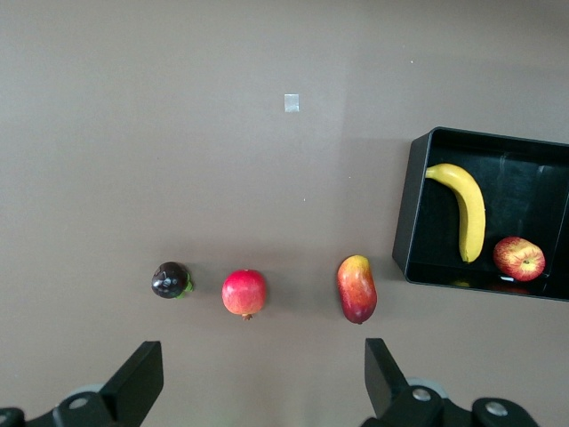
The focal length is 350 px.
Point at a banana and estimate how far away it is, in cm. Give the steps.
Location: (451, 175)
Opposite edges: (444, 162), (481, 248)
Span in pixels = √((481 - 444)² + (248 - 162)²) = 94 px
True span ≈ 16.2 cm
Depth = focal length × true span / span in pixels = 350 × 16.2 / 94 = 60.3 cm
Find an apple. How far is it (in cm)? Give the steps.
Location: (518, 258)
Opposite edges: (509, 275), (527, 241)
Span in pixels = √((527 - 509)² + (275 - 241)²) = 38 px
True span ≈ 6.4 cm
Depth = focal length × true span / span in pixels = 350 × 6.4 / 38 = 58.9 cm
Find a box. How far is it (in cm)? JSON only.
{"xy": [520, 173], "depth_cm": 61.1}
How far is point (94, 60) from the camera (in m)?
0.578
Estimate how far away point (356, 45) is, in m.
0.577
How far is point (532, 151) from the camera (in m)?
0.562
